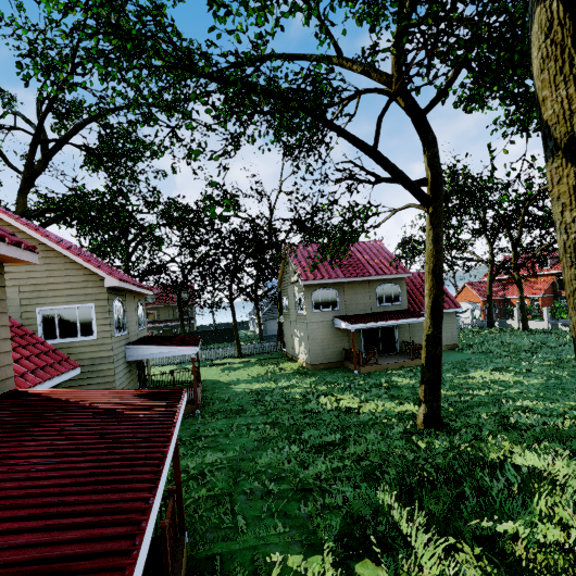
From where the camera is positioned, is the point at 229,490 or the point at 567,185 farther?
the point at 229,490

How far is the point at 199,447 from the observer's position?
39.8ft

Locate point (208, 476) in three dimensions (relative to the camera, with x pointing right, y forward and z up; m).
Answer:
(-2.29, 9.67, -5.44)

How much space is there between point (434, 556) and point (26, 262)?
940 cm

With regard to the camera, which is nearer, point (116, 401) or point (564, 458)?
point (116, 401)

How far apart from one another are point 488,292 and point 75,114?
46486 mm

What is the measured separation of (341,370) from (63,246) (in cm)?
1748

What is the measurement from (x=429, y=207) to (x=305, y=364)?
1611 centimetres

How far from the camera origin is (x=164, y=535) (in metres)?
5.47

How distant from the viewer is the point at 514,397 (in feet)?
48.2

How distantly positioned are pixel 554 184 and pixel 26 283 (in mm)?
15793

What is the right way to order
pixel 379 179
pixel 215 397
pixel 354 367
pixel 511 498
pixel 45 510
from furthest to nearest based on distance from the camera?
pixel 354 367 > pixel 215 397 > pixel 379 179 > pixel 511 498 > pixel 45 510

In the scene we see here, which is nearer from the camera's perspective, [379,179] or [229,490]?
[229,490]

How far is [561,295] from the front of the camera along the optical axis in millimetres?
45510

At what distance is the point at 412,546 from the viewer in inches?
252

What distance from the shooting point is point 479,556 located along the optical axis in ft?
19.7

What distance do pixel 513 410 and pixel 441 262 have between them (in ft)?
21.6

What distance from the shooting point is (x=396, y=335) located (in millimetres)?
26034

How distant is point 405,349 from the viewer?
25802 mm

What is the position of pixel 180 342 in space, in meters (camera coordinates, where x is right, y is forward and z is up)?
(-5.44, 17.54, -2.87)

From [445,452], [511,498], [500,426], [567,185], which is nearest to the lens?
[567,185]

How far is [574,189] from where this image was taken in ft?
12.8

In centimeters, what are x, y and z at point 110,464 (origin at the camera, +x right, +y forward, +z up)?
(-192, 365, -192)
